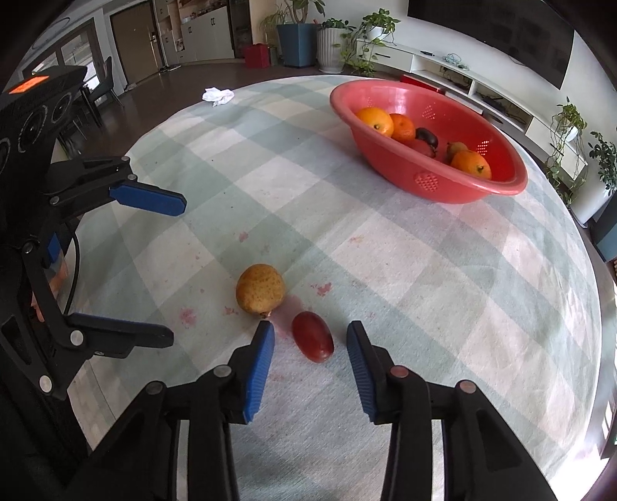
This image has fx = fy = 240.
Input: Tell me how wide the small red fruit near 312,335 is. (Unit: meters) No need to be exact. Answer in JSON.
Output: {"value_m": 0.02}
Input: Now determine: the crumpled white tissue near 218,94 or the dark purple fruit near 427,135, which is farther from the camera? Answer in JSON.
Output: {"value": "crumpled white tissue"}
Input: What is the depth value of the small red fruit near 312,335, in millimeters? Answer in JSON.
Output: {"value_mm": 114}
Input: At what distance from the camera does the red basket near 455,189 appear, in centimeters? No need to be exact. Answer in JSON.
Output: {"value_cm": 14}
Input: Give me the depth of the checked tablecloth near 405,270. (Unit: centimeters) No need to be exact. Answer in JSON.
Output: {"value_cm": 15}
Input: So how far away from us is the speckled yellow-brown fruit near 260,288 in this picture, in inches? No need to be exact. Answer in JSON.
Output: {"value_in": 5}
